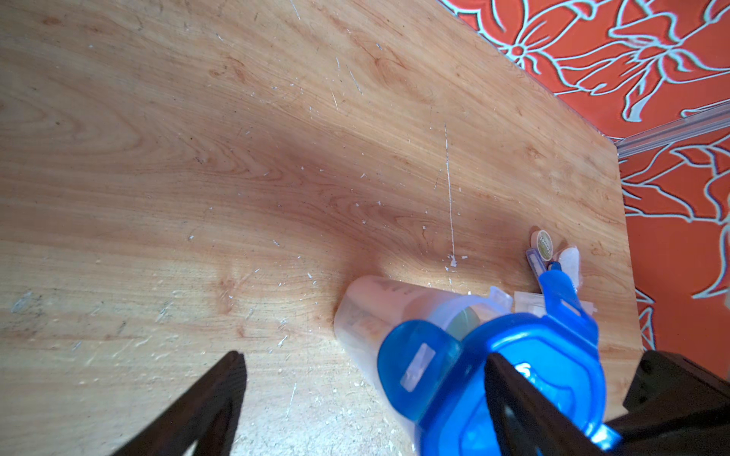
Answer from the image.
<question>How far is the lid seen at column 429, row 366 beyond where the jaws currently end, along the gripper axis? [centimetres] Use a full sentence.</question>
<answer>To be level with the lid seen at column 429, row 366, the gripper must still advance 1.1 cm.</answer>
